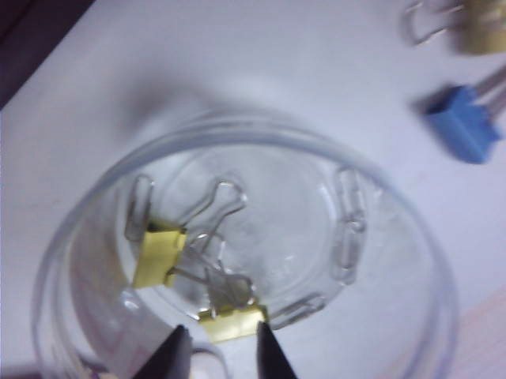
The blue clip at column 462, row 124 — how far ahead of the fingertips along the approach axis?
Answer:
0.059 metres
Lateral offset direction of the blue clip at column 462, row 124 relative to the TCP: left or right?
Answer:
right
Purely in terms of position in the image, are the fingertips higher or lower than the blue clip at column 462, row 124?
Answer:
lower
